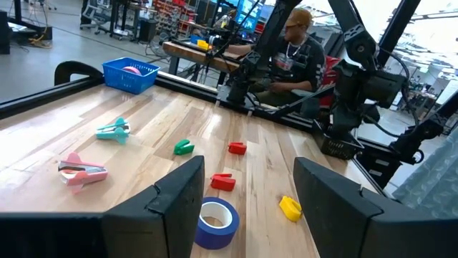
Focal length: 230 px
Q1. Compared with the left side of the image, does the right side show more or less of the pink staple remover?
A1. Less.

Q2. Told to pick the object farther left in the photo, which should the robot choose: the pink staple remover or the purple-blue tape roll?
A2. The pink staple remover.

